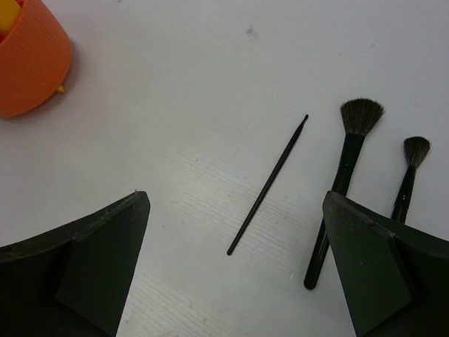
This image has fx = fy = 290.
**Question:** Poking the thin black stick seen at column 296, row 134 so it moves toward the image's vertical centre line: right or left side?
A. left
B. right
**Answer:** B.

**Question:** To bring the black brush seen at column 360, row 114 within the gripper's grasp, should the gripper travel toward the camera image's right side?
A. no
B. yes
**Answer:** B.

